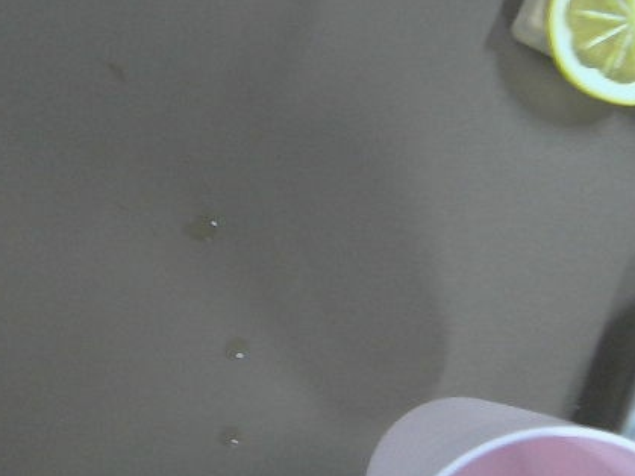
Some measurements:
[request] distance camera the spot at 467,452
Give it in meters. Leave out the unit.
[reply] 0.169
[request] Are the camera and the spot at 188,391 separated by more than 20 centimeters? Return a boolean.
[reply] True
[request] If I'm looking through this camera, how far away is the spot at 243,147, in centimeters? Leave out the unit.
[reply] 28.2
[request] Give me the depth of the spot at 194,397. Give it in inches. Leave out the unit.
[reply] 11.1
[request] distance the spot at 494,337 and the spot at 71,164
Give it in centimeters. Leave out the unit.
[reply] 18.6
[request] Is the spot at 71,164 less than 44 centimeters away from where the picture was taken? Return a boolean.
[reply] True
